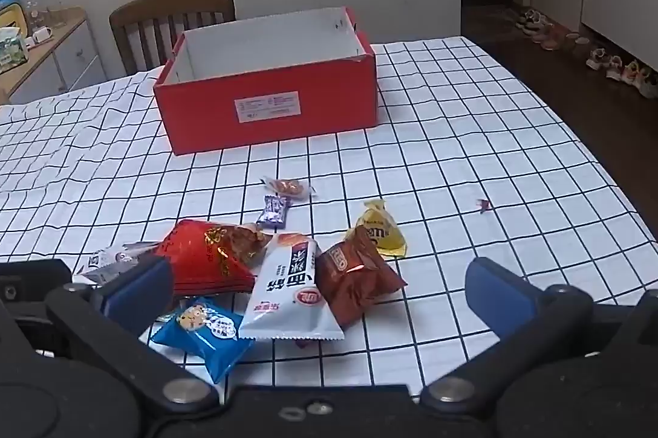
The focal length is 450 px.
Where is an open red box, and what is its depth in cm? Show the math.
Position in the image: (271, 101)
Endpoints: (154, 95), (375, 64)
Size in the image = sqrt((375 - 154)**2 + (95 - 64)**2) = 223 px
Actual size ~ 27.5 cm
Distance = focal length * actual size / size in the image = 450 * 27.5 / 223 = 55.5 cm
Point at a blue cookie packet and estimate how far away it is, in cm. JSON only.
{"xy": [201, 331], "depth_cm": 31.9}
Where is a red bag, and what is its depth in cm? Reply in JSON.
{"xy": [210, 255], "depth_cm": 35.2}
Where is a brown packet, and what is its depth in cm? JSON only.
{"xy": [355, 276], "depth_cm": 32.9}
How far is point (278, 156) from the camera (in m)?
0.56
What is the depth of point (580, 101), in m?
2.00
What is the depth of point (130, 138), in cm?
64.5
